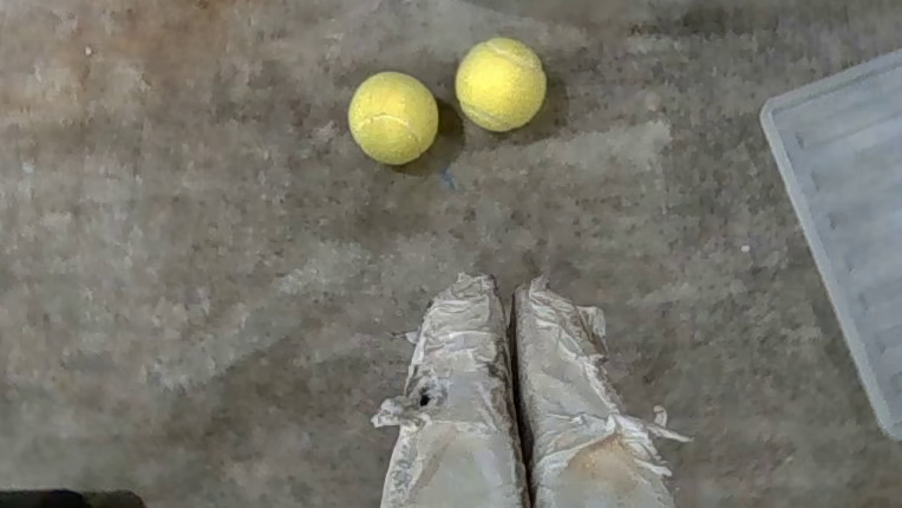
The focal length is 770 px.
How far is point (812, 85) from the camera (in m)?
0.570
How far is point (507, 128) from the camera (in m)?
0.569
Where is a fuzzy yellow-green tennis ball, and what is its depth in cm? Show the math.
Position in the image: (502, 79)
Edges: (485, 42), (516, 127)
Apparent size = √((516 − 485)² + (127 − 42)²) = 90 px
Actual size ≈ 6.4 cm
Depth = focal length × actual size / apparent size = 770 × 6.4 / 90 = 54.8 cm
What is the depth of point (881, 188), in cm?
57.7
